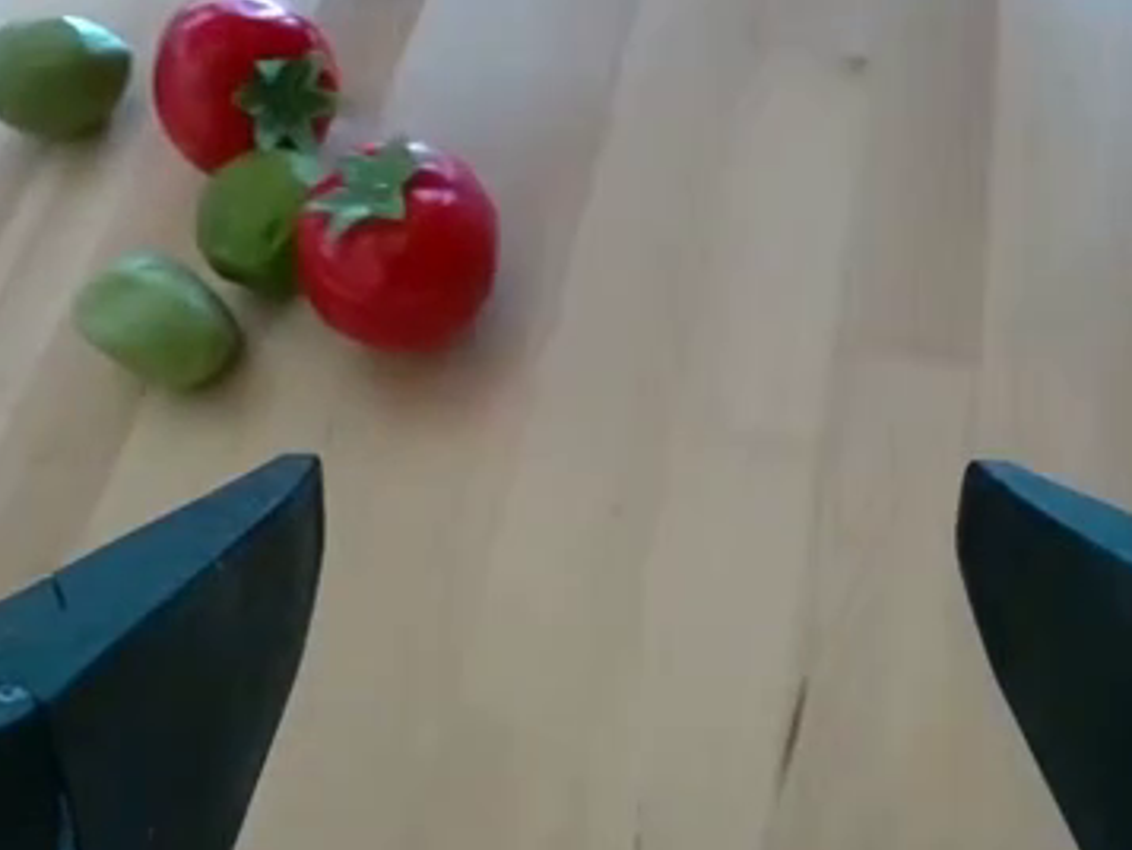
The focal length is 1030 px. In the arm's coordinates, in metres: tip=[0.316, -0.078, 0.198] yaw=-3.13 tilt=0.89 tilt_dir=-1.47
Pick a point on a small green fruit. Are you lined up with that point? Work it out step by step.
Small green fruit: at (252, 217)
Going straight down, the gripper lands at: (656, 790)
Error right in the picture ≈ -0.126 m
Error up in the picture ≈ 0.178 m
Picture right, in the arm's axes = (cos(yaw), sin(yaw)) = (cos(-3.13), sin(-3.13)) = (-1.000, -0.012)
Picture up, in the arm's axes = (-sin(yaw), cos(yaw)) = (0.012, -1.000)
Move = error right · picture right + error up · picture up = -0.126 · (-1.000, -0.012) + 0.178 · (0.012, -1.000) = (0.128, -0.176) m
Goal = tip + move = (0.316, -0.078) + (0.128, -0.176) = (0.444, -0.254) m
Distance to move = √(0.128² + (-0.176)²) = 0.218 m
Lined up (within 0.02 m)? 0.218 ≥ 0.02, so no
